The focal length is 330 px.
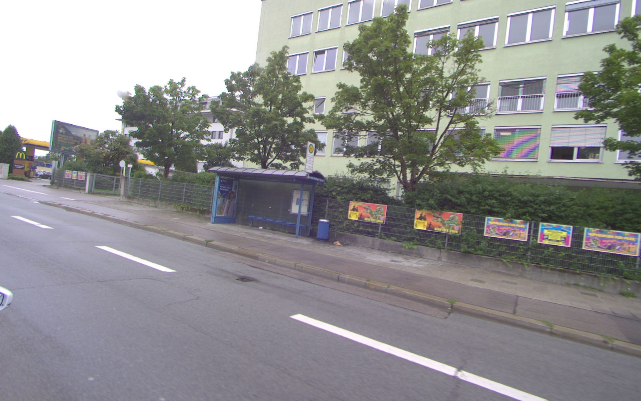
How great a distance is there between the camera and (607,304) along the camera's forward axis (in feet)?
24.9

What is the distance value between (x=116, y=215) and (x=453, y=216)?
15.0 metres

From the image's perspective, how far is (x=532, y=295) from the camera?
26.0ft

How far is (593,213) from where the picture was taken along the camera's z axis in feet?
31.7

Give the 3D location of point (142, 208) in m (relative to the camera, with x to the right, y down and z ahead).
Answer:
(-11.07, -0.05, 20.31)

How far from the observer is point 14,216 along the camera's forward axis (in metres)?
11.4

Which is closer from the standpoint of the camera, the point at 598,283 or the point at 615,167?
the point at 598,283

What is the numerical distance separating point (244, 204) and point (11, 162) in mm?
41314

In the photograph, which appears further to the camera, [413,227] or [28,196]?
[28,196]

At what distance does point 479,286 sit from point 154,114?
2192cm

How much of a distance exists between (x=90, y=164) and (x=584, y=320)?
3758cm

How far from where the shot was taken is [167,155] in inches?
793

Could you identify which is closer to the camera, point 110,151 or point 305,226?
point 305,226

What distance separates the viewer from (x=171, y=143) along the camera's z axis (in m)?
20.6

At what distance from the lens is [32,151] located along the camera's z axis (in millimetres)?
51902

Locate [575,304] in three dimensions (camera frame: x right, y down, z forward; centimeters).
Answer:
(561, 203, 729)

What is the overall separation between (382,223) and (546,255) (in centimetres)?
533

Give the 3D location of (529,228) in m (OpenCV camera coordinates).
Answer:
(6.49, 0.57, 10.30)

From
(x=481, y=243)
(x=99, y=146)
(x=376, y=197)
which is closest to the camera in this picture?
(x=481, y=243)

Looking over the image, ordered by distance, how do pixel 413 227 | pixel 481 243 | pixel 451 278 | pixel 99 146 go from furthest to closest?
pixel 99 146 → pixel 413 227 → pixel 481 243 → pixel 451 278

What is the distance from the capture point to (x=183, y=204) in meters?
19.4

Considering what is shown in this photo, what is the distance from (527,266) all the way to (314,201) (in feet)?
27.3

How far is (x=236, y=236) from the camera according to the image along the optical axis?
12791 millimetres
